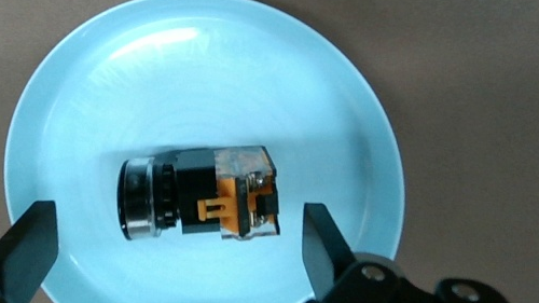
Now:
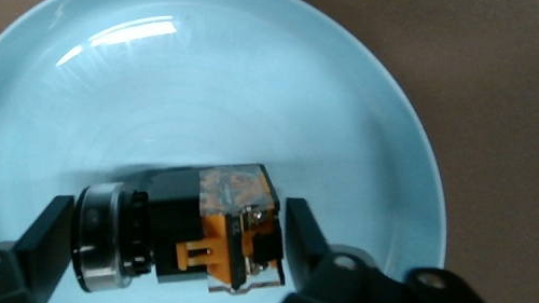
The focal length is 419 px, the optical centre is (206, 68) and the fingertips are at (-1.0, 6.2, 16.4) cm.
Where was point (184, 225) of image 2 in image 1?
[203, 187]
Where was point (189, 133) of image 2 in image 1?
[205, 120]
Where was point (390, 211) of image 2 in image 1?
[364, 183]
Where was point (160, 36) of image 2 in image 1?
[184, 43]
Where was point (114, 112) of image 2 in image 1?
[146, 103]
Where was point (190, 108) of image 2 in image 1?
[206, 100]
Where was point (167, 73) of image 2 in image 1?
[189, 73]
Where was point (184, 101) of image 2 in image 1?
[202, 95]
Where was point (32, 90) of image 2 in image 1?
[81, 85]
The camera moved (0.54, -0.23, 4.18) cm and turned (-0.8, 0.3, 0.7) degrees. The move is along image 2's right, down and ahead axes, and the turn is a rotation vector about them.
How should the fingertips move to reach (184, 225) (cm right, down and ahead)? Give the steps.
Same point in image 1: (203, 187)
Lens distortion: small
With the camera's turn undone = (203, 187) rotated by (0.8, -0.3, -0.7) degrees = (202, 181)
Shift in y = 181 - 225 = -44 px
Pixels from centre = 181 - 68 = 113 px
Depth = (focal length × move down - pixels from centre × move ahead) / shift = (419 × (-0.23) - 113 × 4.18) / (-44) = (-96.37 - 472.34) / (-44) = -568.71 / (-44) = 12.9 cm
Right of the camera = (x - centre x) × depth / focal length = (184 - 206) × 12.9 / 419 = -0.7 cm
Down from the camera = (y - centre y) × depth / focal length = (225 - 68) × 12.9 / 419 = 4.8 cm
Offset = (right, down, depth) - fingertips = (-0.7, 4.8, 12.9) - (-1.0, 6.2, 16.4) = (0.3, -1.4, -3.5) cm
Between the fingers? maybe
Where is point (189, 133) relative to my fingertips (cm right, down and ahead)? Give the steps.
Same point in image 1: (205, 120)
Lens distortion: small
With the camera's turn undone = (205, 120) rotated by (0.8, -0.3, -0.7) degrees = (203, 114)
Shift in y = 114 - 133 = -19 px
Pixels from centre = 114 - 68 = 46 px
Depth = (focal length × move down - pixels from centre × move ahead) / shift = (419 × (-0.23) - 46 × 4.18) / (-19) = (-96.37 - 192.28) / (-19) = -288.65 / (-19) = 15.2 cm
Right of the camera = (x - centre x) × depth / focal length = (189 - 206) × 15.2 / 419 = -0.6 cm
Down from the camera = (y - centre y) × depth / focal length = (133 - 68) × 15.2 / 419 = 2.4 cm
Offset = (right, down, depth) - fingertips = (-0.6, 2.4, 15.2) - (-1.0, 6.2, 16.4) = (0.4, -3.8, -1.2) cm
Between the fingers? no
